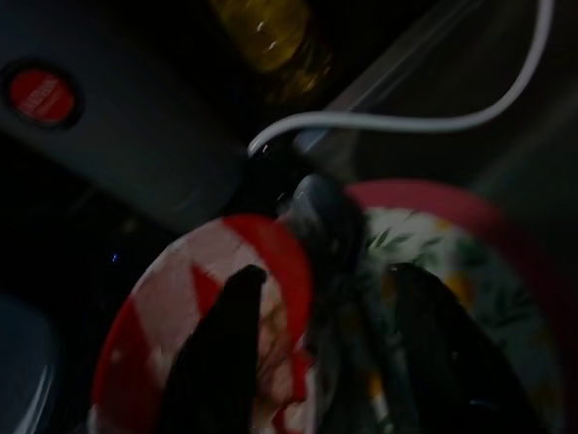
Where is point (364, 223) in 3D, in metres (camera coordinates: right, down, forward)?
(0.047, 0.004, 0.250)

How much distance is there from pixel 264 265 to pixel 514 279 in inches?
4.59

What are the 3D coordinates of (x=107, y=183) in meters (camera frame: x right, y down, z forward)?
(-0.139, -0.026, 0.309)

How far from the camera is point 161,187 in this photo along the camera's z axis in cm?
31.9

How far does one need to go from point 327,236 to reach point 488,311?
0.102 m

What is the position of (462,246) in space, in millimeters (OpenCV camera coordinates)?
(89, 15, 206)

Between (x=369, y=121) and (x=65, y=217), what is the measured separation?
0.351 metres

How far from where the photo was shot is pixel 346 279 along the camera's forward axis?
0.237 meters

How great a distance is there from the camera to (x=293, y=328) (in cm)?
14.7

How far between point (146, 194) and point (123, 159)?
0.122 ft

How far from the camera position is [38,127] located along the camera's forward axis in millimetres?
262

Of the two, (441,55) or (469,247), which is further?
(441,55)

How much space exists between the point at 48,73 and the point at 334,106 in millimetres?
234

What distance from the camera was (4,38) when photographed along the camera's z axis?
0.230 m

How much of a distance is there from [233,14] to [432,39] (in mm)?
189

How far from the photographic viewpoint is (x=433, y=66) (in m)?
0.390

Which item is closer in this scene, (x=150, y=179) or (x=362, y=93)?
(x=150, y=179)

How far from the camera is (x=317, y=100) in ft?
1.271

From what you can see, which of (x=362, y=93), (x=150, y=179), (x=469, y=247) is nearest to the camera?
(x=469, y=247)

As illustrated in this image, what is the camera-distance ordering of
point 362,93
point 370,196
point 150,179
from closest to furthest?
point 370,196 < point 150,179 < point 362,93

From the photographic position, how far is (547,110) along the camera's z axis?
44.3cm

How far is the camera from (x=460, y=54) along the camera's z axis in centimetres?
39.3

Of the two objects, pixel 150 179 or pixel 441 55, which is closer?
pixel 150 179
